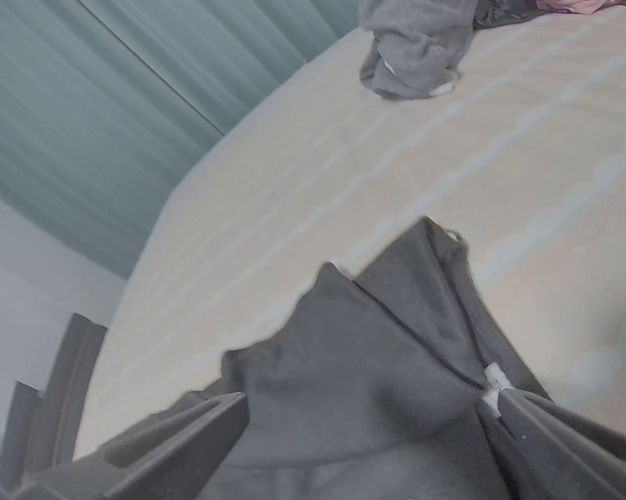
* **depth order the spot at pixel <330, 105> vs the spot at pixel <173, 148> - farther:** The spot at pixel <173, 148>.
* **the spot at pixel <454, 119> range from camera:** 219 millimetres.
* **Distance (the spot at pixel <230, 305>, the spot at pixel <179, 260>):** 305 millimetres.
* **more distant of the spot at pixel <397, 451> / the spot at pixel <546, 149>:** The spot at pixel <546, 149>.
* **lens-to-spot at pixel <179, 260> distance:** 554 millimetres.
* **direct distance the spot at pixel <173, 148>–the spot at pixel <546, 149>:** 1800 millimetres.
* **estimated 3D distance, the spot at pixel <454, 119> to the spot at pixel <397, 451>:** 255 millimetres.
